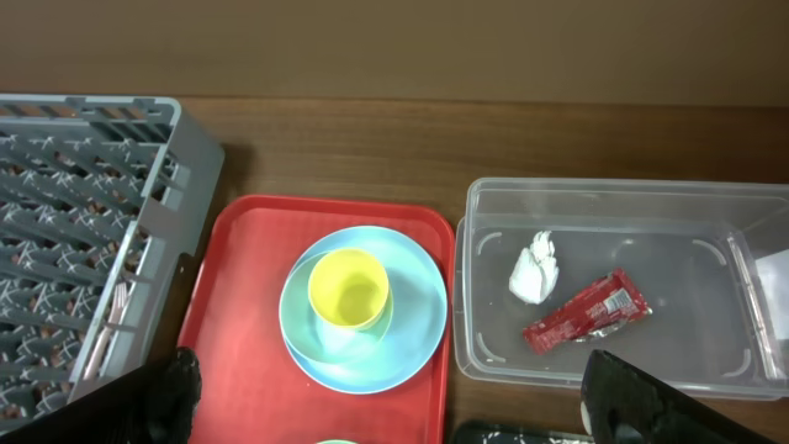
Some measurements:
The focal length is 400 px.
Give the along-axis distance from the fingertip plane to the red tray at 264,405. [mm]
about 232 millimetres
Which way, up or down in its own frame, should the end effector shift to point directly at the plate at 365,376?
down
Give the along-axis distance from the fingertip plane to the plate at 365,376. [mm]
about 244 millimetres
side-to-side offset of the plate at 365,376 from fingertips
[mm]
left: 28 millimetres
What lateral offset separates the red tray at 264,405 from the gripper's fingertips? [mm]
left: 136 millimetres
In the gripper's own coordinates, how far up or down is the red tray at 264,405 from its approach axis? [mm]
down: 284 millimetres
